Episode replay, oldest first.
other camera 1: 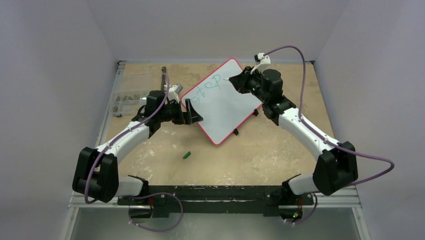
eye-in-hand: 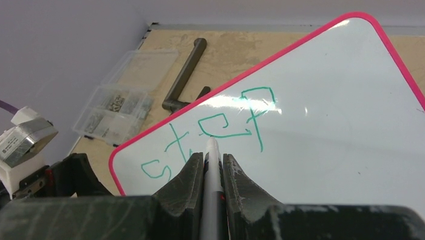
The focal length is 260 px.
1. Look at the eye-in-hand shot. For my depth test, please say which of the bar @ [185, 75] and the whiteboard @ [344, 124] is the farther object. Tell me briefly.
The bar is the more distant one.
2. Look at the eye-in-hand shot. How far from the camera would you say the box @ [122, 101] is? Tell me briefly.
Somewhere near 0.631 m.
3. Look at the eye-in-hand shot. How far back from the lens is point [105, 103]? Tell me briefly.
0.665 m.
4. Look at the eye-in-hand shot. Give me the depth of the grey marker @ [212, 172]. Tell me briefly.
I'd estimate 0.120 m.
